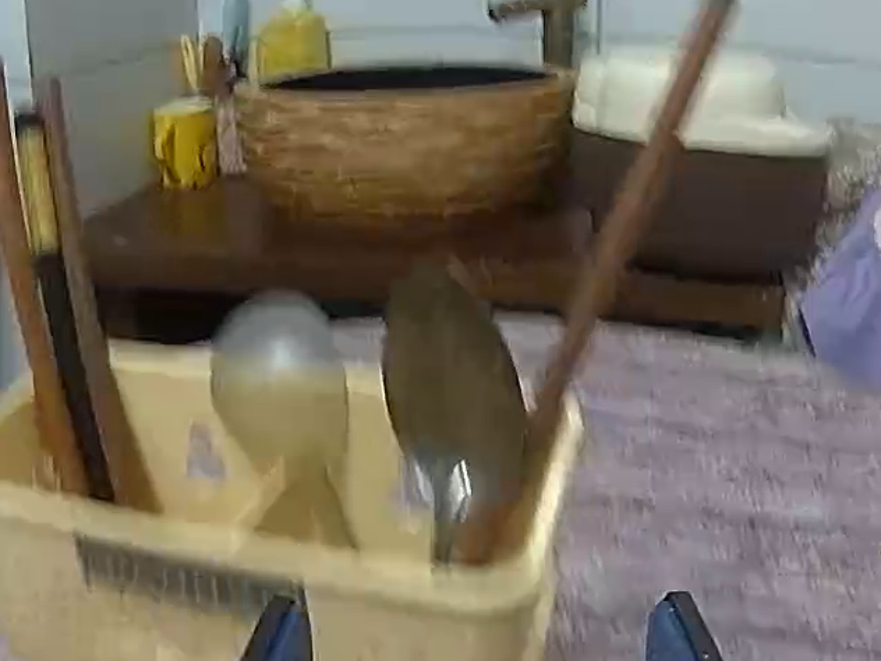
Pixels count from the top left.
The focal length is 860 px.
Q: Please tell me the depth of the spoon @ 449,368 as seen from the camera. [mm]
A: approx. 183 mm
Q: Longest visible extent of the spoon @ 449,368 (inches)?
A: approx. 2.2 in
